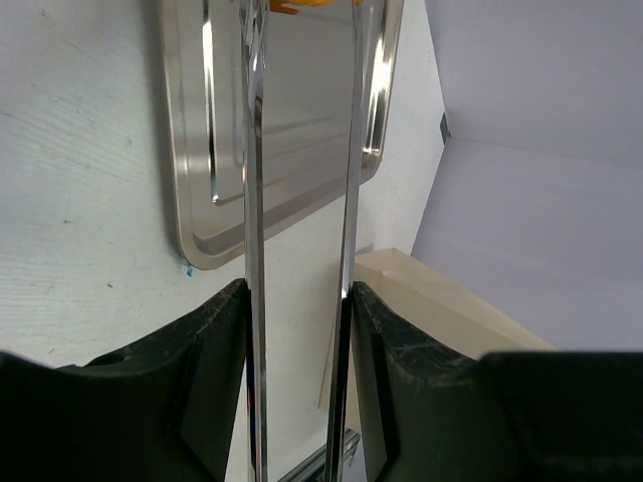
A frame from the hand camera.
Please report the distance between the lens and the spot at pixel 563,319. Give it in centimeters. 82.0 centimeters
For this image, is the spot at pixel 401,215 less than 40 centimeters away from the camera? No
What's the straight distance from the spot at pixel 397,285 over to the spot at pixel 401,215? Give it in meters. 0.283 meters
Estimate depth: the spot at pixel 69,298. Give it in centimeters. 20.4 centimeters
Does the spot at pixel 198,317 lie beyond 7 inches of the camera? No
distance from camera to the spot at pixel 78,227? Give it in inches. 7.8 inches
